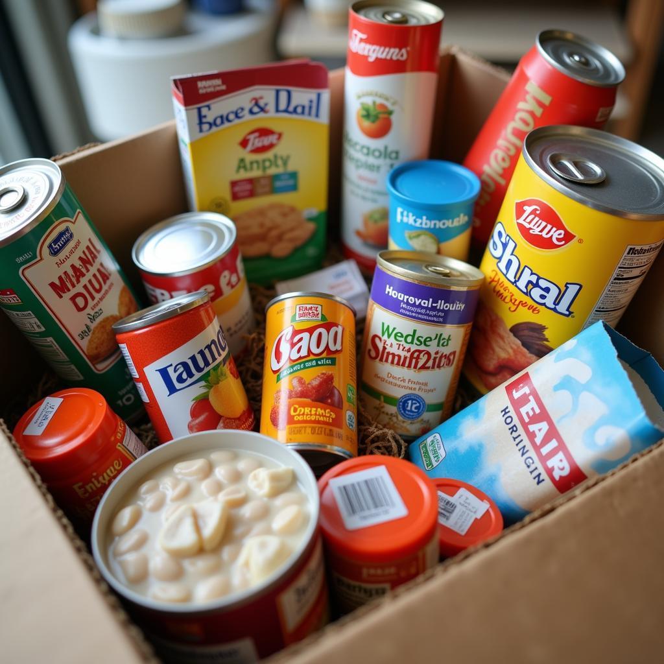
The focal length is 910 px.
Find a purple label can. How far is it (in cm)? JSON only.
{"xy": [416, 338], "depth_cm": 57.2}
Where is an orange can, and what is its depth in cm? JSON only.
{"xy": [310, 377], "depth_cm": 55.5}
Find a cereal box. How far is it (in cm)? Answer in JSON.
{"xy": [260, 160], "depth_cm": 67.3}
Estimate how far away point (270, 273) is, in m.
0.727
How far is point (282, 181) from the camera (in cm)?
69.2
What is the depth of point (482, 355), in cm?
62.0
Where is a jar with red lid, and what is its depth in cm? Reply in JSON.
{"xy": [377, 527], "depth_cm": 46.6}
